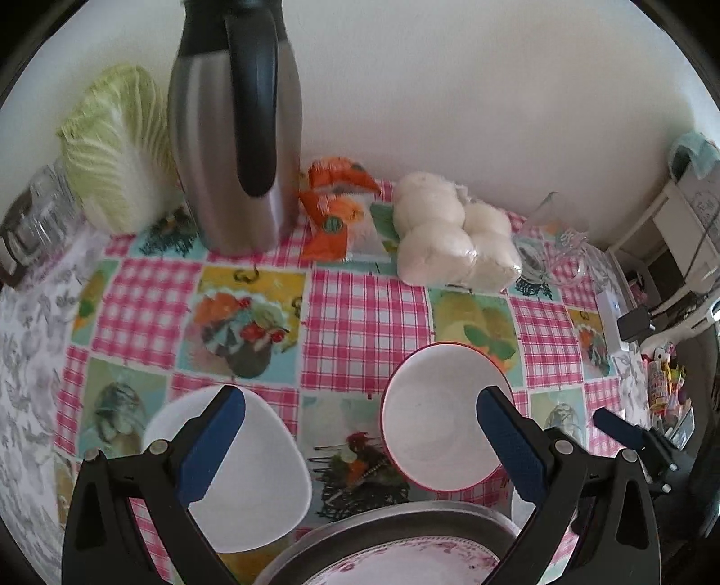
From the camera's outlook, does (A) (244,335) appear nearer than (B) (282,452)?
No

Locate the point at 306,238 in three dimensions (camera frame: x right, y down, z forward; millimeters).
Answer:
(-60, -81, 305)

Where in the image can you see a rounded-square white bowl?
(245, 473)

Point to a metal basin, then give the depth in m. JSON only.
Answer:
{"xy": [405, 519], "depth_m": 0.143}

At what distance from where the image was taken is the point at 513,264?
25.8cm

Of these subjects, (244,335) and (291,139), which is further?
(244,335)

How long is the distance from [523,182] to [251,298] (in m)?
0.467

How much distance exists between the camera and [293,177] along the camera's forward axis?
250 millimetres

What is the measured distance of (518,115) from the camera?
28.1cm

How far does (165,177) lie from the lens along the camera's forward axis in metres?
0.232

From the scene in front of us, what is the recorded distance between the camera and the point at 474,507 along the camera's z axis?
0.149 meters

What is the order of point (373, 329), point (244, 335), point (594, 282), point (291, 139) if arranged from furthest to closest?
point (594, 282)
point (373, 329)
point (244, 335)
point (291, 139)

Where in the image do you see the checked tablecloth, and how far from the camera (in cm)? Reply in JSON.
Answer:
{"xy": [365, 324], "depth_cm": 26.5}

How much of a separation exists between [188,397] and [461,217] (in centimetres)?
30.0

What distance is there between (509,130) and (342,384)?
0.421m

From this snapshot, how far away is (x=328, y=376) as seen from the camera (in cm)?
23.8

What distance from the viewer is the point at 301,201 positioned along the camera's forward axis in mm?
321

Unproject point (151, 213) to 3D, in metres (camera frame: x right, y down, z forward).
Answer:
(-0.246, -0.114, 0.245)

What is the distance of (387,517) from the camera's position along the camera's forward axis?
142 millimetres

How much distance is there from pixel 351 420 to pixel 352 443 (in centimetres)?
2.0
